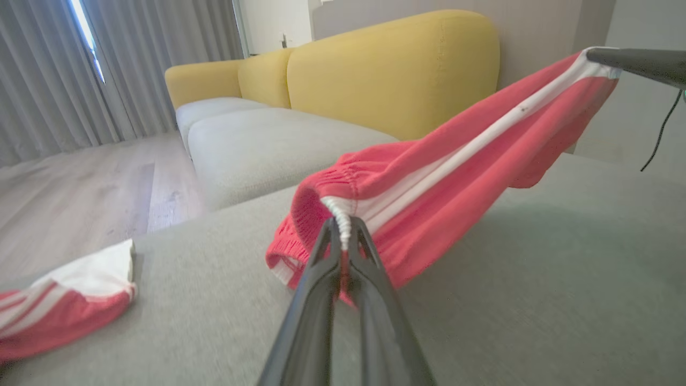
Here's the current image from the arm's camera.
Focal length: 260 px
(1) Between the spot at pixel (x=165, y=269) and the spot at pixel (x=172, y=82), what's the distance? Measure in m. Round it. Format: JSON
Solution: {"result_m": 2.67}
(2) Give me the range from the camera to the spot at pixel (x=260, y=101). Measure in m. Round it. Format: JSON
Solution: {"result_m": 2.04}
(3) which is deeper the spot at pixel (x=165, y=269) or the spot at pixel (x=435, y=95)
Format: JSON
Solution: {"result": "spot at pixel (x=435, y=95)"}
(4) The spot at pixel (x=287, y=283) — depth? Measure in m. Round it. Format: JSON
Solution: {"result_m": 0.23}
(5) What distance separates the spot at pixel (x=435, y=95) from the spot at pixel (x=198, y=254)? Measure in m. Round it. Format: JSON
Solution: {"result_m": 0.72}
